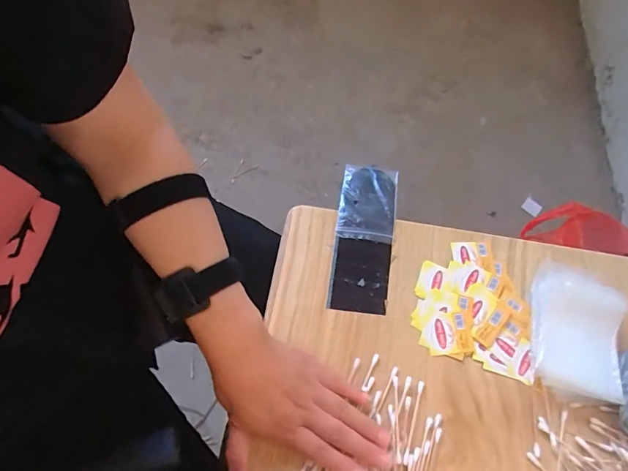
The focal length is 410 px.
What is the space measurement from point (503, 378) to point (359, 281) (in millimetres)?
163

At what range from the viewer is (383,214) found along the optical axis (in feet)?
1.506

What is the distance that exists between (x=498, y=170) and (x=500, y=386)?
89.5 centimetres

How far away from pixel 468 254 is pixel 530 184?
808mm

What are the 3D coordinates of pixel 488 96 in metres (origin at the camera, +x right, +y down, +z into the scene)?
(0.583, -0.466, 1.374)

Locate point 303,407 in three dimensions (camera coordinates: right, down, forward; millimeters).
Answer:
(-9, 146, 351)

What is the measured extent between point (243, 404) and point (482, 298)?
10.02 inches

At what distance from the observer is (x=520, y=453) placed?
36.4 centimetres

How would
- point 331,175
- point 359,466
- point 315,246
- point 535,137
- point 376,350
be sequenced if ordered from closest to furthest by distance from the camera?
point 359,466 < point 376,350 < point 315,246 < point 331,175 < point 535,137

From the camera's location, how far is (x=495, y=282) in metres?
0.428

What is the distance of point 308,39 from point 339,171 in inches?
27.64

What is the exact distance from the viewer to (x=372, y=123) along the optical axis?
1.266 m

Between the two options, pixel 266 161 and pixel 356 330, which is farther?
pixel 266 161

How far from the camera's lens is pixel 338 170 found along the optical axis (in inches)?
43.11

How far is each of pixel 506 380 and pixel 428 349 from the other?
77mm

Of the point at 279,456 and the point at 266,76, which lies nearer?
the point at 279,456

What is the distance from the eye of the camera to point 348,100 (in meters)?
1.323

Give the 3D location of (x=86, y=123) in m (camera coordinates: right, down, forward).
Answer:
(-0.151, -0.075, 0.274)

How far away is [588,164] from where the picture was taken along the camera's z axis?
123.0 centimetres

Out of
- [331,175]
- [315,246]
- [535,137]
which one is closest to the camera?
[315,246]

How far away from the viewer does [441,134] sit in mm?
1172

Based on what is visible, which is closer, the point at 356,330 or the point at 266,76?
the point at 356,330

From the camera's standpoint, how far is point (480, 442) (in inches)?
14.46
